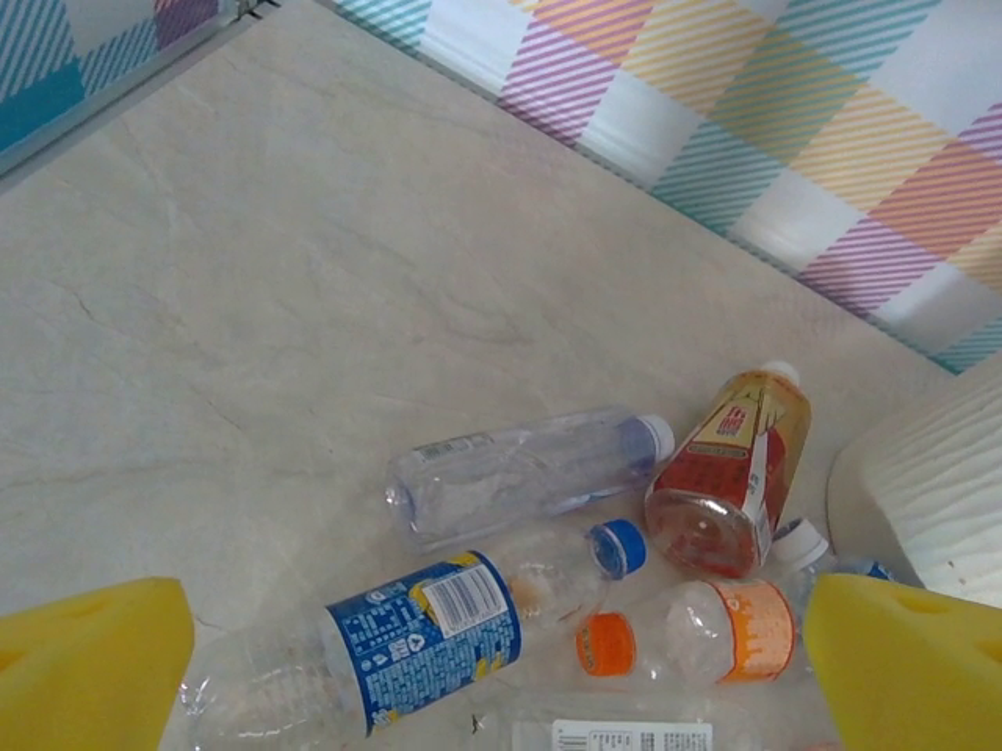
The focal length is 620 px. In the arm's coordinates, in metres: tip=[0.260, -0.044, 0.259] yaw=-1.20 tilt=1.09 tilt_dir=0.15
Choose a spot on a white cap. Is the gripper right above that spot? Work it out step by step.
White cap: at (799, 543)
Where the gripper would land: (308, 721)
Error right in the picture ≈ 0.282 m
Error up in the picture ≈ 0.103 m
Picture right, in the arm's axes = (cos(yaw), sin(yaw)) = (cos(-1.20), sin(-1.20)) = (0.362, -0.932)
Picture up, in the arm's axes = (-sin(yaw), cos(yaw)) = (0.932, 0.362)
Move = error right · picture right + error up · picture up = 0.282 · (0.362, -0.932) + 0.103 · (0.932, 0.362) = (0.198, -0.226) m
New position = tip + move = (0.260, -0.044) + (0.198, -0.226) = (0.458, -0.270) m
Distance to move = √(0.198² + (-0.226)²) = 0.300 m
Lined up (within 0.02 m)? 0.300 ≥ 0.02, so no
